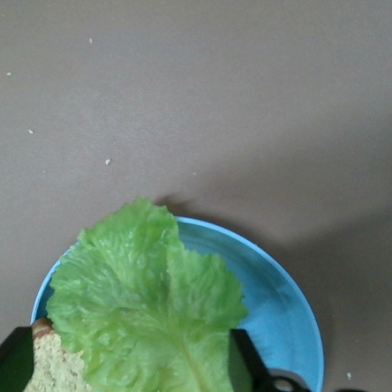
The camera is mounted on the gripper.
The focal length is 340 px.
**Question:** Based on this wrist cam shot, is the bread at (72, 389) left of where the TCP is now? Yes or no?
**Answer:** yes

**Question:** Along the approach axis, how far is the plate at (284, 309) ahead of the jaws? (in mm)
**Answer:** around 55 mm

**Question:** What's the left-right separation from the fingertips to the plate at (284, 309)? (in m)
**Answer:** 0.094 m right

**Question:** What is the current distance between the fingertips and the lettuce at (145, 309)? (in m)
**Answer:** around 0.015 m

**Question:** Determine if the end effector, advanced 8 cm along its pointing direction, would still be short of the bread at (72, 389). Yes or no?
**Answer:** no

